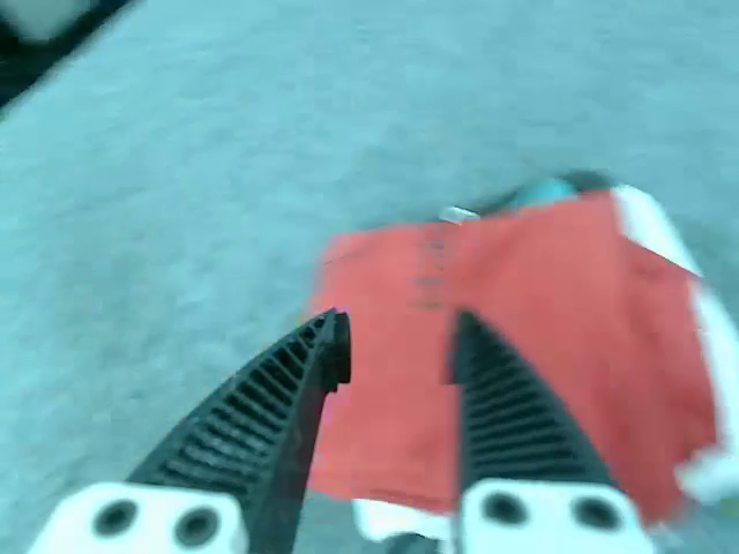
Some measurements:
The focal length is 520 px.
I need the actual distance from the spot at 404,372 to the spot at 348,261, not the on-screen one. Measure in inches.
3.0
How far from the camera would you say the spot at 404,372 is (inches)?
9.7
Distance between the spot at 385,147 and the spot at 333,463 please
Measure in inches.
8.9
How far is the spot at 30,454 located from the spot at 573,167 (inches)?
15.4
Check which of the spot at 573,167 and the spot at 597,473 is farther from the camera.
spot at 573,167
For this image, determine the depth of the spot at 30,454. Measure in inches.
13.2
Which of the spot at 348,261 and the spot at 385,147 is at the front, depth-wise?
spot at 348,261
